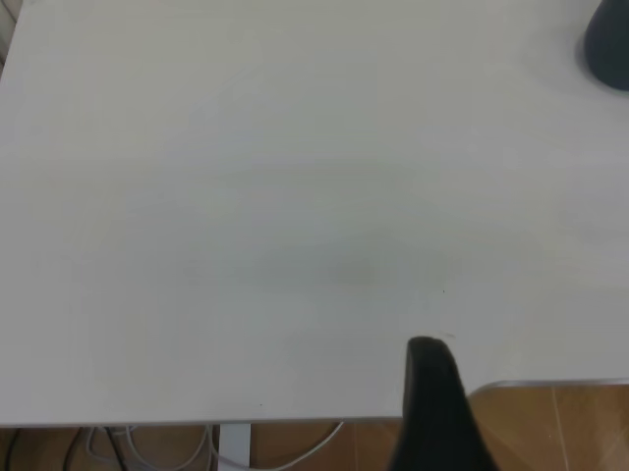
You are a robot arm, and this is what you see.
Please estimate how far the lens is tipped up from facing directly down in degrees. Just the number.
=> 27
